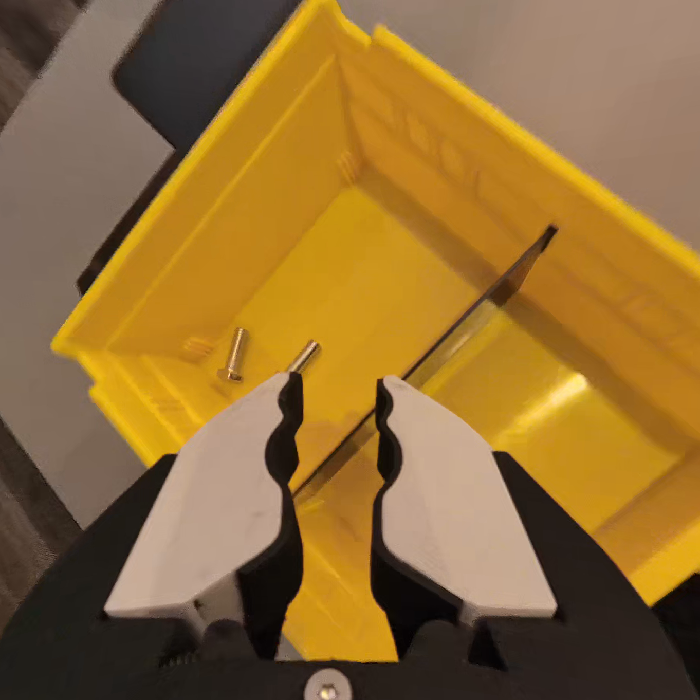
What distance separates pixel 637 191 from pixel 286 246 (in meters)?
0.211

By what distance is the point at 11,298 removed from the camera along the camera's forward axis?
1.197 ft

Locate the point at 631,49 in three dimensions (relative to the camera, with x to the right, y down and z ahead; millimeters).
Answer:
(159, -166, 268)

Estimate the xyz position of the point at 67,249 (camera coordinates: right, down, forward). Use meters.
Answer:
(-0.237, -0.079, 0.356)

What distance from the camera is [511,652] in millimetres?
53

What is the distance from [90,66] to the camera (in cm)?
37.5

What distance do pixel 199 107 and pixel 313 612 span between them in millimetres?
357

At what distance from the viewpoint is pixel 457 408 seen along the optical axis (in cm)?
25.7

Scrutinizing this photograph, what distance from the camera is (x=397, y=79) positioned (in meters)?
0.204

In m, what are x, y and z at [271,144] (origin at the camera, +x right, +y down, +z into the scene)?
(-0.042, -0.103, 0.232)

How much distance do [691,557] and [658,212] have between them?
0.184 metres

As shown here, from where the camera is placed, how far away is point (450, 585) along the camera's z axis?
0.202ft

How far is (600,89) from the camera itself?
26.9 centimetres

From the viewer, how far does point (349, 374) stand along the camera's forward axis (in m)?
0.277

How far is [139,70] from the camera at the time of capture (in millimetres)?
361

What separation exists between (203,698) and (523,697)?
38 mm
